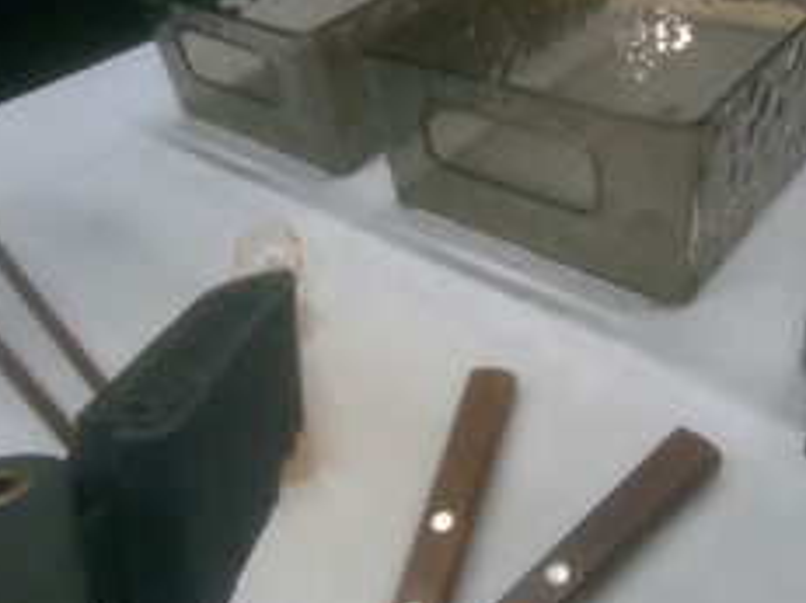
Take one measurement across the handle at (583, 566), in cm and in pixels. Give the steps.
Physical span: about 1.4 cm
Edges: (561, 544), (600, 584)
Apparent span = sqrt((600 - 561)^2 + (584 - 544)^2) = 56 px
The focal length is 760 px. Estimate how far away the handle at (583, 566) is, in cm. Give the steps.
Depth = focal length * physical span / apparent span = 760 * 1.4 / 56 = 19.0 cm
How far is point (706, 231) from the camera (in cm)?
27.0
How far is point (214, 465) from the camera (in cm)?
7.2
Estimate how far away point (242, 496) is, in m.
0.079
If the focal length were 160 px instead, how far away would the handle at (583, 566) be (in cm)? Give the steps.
Depth = focal length * physical span / apparent span = 160 * 1.4 / 56 = 4.0 cm
